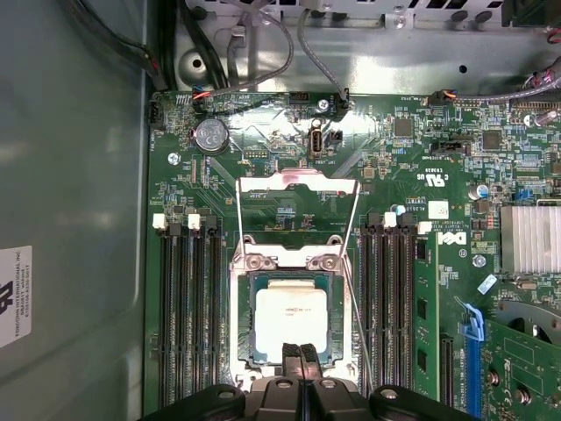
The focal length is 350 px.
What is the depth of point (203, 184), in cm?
22.0
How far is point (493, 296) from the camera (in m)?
0.220
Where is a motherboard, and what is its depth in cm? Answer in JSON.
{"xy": [380, 231], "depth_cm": 21.3}
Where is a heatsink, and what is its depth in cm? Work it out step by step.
Location: (530, 228)
Opposite edges: (530, 207), (530, 273)
Size in the image = 273 - 207 = 66 px
Actual size ≈ 4.1 cm
Depth = focal length · actual size / size in the image = 350 · 4.1 / 66 = 21.7 cm
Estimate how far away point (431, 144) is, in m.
0.223
